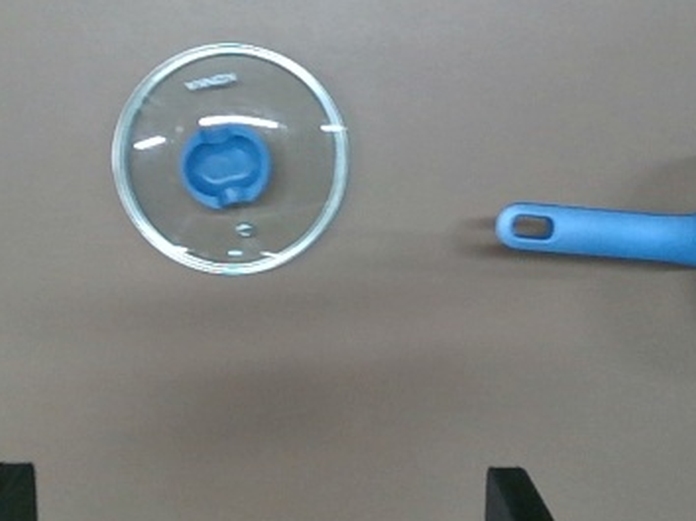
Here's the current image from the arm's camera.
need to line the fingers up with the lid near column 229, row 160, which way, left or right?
Hmm, left.
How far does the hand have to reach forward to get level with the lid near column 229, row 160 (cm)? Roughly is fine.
About 39 centimetres, forward only.
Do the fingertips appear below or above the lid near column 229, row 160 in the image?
The fingertips appear below the lid near column 229, row 160 in the image.
